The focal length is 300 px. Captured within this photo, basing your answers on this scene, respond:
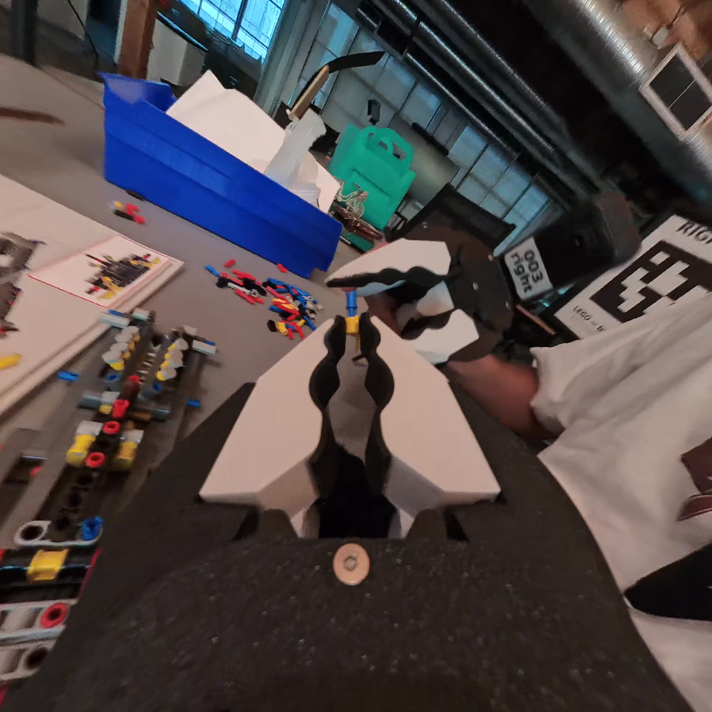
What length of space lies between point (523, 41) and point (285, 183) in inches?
220.49

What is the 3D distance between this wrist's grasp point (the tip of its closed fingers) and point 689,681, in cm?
27.1

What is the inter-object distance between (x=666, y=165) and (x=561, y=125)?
1.883 meters

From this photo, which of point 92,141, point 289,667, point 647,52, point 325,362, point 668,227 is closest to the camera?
point 289,667

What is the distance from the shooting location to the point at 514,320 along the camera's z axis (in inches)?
135.92

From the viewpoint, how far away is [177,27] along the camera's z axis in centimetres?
357.2

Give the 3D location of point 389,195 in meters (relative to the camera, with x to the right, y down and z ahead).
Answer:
(0.141, -0.669, 1.243)

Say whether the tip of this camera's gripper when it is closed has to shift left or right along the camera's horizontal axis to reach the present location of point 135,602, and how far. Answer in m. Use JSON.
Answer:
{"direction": "left", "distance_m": 0.036}

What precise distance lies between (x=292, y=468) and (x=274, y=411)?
0.021m

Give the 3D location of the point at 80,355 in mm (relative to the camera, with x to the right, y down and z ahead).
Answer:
(-171, 0, 186)

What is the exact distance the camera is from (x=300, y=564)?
0.049 metres

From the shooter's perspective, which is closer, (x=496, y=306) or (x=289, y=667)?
(x=289, y=667)

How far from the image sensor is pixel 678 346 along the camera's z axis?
280mm

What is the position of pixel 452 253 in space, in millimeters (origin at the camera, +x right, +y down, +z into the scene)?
(70, -74, 216)

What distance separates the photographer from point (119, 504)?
5.32 inches

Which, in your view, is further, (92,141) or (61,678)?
(92,141)

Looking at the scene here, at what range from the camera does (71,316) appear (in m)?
0.197

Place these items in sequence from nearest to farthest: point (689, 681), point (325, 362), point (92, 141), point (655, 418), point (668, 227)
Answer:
point (325, 362) → point (689, 681) → point (655, 418) → point (92, 141) → point (668, 227)

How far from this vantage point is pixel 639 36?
96.04 inches

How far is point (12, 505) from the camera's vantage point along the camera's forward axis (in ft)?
0.390

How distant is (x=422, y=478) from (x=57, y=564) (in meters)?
0.129

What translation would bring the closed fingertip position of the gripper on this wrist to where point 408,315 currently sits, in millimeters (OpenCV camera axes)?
(43, -19, 92)

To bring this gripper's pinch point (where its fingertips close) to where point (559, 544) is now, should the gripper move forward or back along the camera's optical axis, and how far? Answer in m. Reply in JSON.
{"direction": "back", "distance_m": 0.097}

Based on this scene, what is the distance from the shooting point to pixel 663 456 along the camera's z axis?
0.237m

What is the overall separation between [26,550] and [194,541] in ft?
0.329

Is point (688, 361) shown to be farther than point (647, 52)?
No

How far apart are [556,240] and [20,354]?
0.327m
